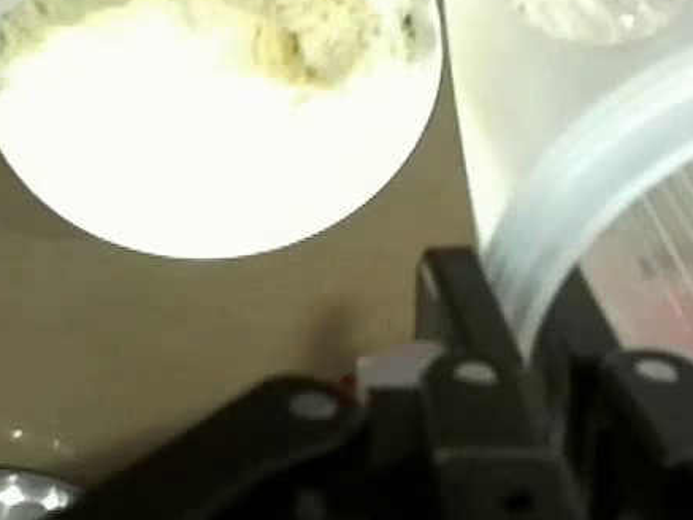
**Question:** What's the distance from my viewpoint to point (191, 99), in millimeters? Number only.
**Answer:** 424

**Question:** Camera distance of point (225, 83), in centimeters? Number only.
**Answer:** 42.4

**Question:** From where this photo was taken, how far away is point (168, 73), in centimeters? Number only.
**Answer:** 41.3

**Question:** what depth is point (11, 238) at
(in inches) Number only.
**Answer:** 20.5

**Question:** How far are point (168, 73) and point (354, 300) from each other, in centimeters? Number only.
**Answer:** 19.8

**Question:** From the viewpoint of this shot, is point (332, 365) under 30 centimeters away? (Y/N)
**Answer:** N.

